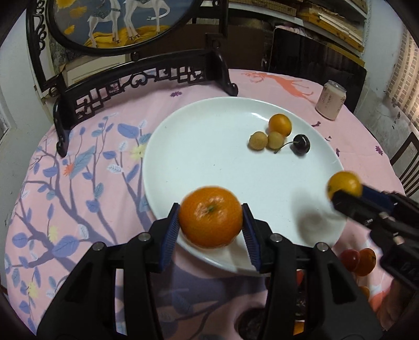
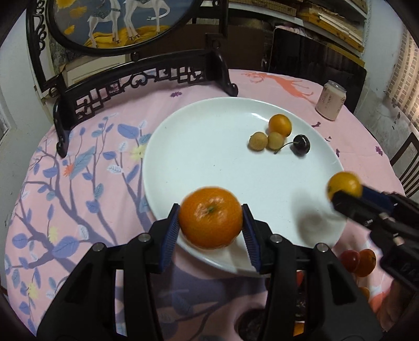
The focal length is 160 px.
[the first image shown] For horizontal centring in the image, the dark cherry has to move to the left.
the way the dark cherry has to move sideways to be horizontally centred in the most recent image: left.
